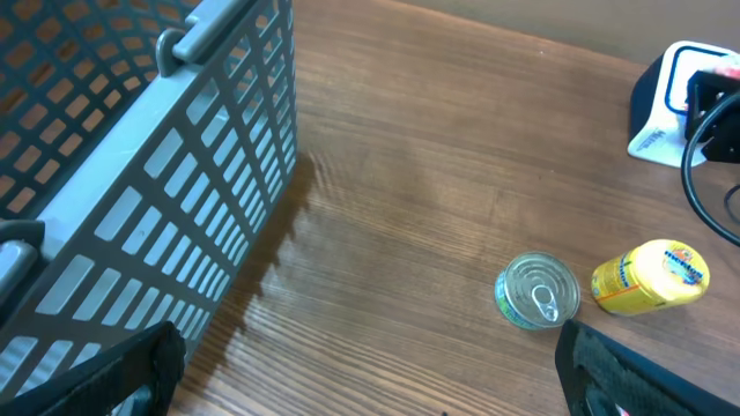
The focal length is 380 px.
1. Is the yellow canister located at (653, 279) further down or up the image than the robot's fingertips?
In the image, the yellow canister located at (653, 279) appears further up.
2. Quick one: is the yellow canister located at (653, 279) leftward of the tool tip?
no
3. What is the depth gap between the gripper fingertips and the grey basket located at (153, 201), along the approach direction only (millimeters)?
Close to 103 millimeters.
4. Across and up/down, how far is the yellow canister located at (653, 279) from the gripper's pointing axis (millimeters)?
It's 243 millimeters right and 122 millimeters down in the gripper's frame.
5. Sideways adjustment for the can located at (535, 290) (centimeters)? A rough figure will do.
Looks like 16 centimeters right.
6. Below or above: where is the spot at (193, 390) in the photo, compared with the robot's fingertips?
In the photo, the spot at (193, 390) is below the robot's fingertips.
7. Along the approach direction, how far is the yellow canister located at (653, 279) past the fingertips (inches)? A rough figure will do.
That'd be 7 inches.
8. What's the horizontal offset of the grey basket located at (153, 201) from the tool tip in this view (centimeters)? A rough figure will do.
My estimate is 11 centimeters left.
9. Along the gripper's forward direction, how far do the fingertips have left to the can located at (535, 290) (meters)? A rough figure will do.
About 0.23 meters along the axis.
